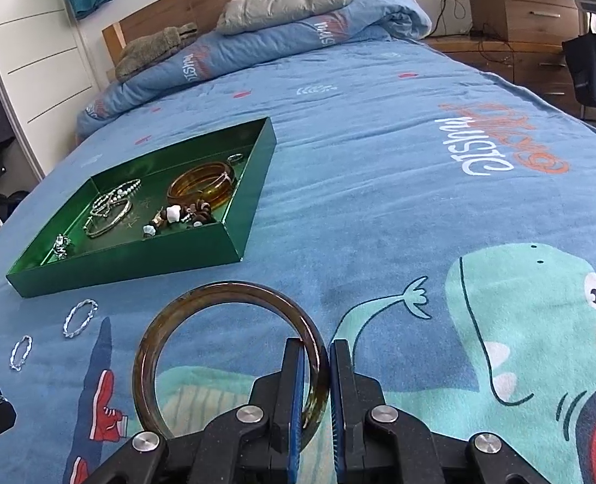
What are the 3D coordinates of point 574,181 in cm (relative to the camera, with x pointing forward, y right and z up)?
(20.4, 22.5, 5.4)

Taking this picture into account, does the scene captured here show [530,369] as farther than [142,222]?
No

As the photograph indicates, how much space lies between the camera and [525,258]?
16.3 cm

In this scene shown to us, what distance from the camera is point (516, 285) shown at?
5.96 inches

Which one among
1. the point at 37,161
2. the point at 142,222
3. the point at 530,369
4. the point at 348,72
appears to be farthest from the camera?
the point at 37,161

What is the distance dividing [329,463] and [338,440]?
6.3cm

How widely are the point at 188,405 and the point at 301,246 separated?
4.92 inches

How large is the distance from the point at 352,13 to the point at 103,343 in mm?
1306

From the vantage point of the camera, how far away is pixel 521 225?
184 millimetres

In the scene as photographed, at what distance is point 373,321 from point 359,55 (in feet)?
3.109

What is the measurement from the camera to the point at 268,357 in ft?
0.544

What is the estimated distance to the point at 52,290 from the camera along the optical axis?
27.5 cm

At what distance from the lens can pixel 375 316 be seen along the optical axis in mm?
167

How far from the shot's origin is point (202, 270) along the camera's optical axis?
23.6cm

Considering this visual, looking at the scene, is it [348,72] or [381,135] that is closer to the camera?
[381,135]

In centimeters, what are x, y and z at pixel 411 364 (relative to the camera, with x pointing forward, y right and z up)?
(14.0, 5.1, -5.6)

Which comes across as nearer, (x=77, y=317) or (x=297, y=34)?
(x=77, y=317)

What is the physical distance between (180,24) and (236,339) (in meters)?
1.871

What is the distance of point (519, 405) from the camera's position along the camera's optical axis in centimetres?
10.9

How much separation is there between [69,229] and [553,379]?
0.512 m

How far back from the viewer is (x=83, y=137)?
129.2 cm

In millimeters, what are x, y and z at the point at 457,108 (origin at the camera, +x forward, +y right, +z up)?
(366, 198, 171)

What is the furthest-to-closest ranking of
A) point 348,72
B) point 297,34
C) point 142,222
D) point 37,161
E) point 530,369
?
point 37,161
point 297,34
point 348,72
point 142,222
point 530,369
